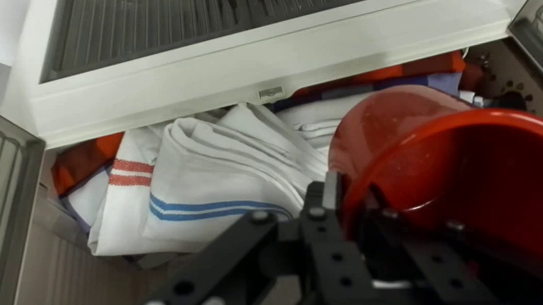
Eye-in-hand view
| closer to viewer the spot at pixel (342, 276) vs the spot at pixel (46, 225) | The spot at pixel (342, 276). |
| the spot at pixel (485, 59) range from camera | 0.334 metres. |
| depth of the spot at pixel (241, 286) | 0.099 metres. |
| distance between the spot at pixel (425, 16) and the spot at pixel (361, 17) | 0.050 metres. |
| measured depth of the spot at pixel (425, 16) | 0.303 metres. |
